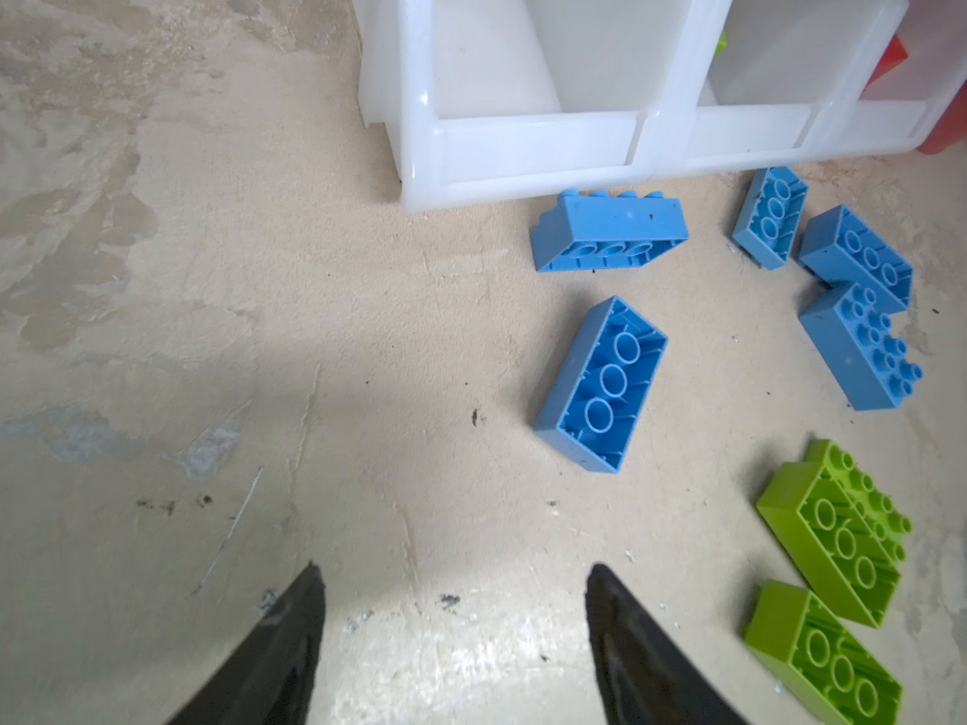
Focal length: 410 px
Operator: If you cut out the blue brick at x=592, y=409 and the lime green lego at x=798, y=638 and pasted them in a row reversing their left-to-right order, which would be leftmost, the blue brick at x=592, y=409 or the lime green lego at x=798, y=638?
(a) the blue brick
(b) the lime green lego
Robot: b
Operator: From the camera's view, is it untrue that the lime green lego at x=798, y=638 is not to the left of the blue brick at x=592, y=409?
(a) yes
(b) no
Robot: b
Operator: After mirroring the image left-to-right, which would appear higher, the blue brick at x=592, y=409 or the lime green lego at x=798, y=638?
(a) the lime green lego
(b) the blue brick
Robot: b
